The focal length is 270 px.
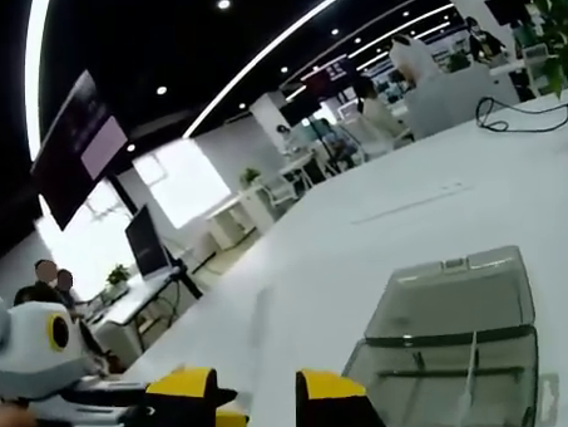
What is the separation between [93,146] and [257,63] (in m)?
4.777

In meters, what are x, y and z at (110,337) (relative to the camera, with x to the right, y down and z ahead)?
(-1.410, 0.976, 1.653)

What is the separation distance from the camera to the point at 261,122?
5.932m

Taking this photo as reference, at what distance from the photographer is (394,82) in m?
5.309

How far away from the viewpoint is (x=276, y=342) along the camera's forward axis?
353mm

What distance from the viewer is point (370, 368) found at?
0.679 ft

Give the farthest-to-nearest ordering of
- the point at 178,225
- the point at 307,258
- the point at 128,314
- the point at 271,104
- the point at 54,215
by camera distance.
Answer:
1. the point at 271,104
2. the point at 178,225
3. the point at 54,215
4. the point at 128,314
5. the point at 307,258

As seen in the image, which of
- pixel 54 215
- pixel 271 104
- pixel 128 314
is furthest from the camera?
pixel 271 104

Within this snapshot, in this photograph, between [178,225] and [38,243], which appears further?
[178,225]

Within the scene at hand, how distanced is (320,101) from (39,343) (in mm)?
3058

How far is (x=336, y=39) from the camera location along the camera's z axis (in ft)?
15.354

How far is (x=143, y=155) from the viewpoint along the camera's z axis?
4876mm

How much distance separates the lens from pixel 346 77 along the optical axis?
249.7cm

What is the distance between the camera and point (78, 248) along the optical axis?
349.8cm

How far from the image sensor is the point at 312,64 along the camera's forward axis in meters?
5.372

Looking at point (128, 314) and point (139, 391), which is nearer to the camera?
point (139, 391)

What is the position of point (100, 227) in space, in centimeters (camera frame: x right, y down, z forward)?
(-318.6, 15.1, 385.0)

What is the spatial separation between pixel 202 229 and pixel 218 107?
273.6 centimetres

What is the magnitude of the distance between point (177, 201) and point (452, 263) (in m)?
5.267

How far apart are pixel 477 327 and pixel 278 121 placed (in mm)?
5941

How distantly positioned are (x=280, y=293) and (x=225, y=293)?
235 mm

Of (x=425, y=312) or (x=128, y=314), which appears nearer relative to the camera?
(x=425, y=312)

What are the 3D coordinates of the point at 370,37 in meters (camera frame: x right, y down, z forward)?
(2.084, -4.152, 4.946)
